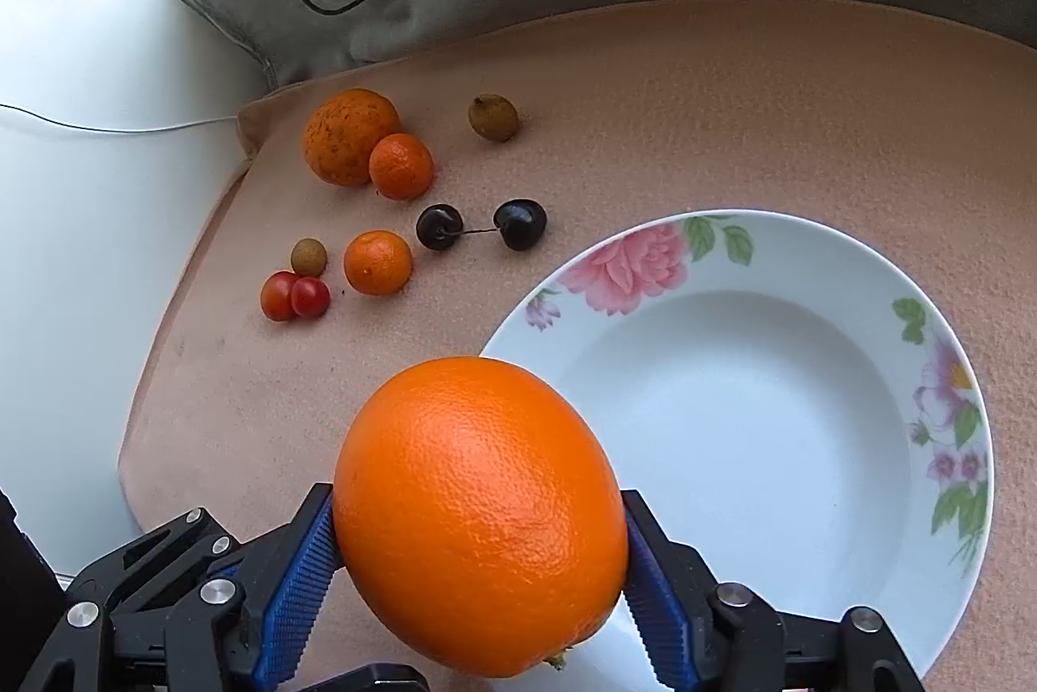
If a camera's view just spans the big orange at <477, 501>, would the dark cherry at <522, 220> at that same distance fit inside it too?
yes
Two boxes are each made to snugly fit one item, the dark cherry at <522, 220> or the big orange at <477, 501>. Which box is made for the big orange at <477, 501>, the smaller box or the bigger box?
the bigger box
With view-space z negative in front of the camera, would the dark cherry at <522, 220> or the big orange at <477, 501> have a z of greater magnitude? Answer the big orange at <477, 501> or the dark cherry at <522, 220>.
the dark cherry
Which image half, right or left, should the arm drop a lid in so it is on the other side from the part of the white floral plate at <761, 375>?
left
Sweeping upward from the bottom border of the picture, would the dark cherry at <522, 220> be reached before the big orange at <477, 501>?
no
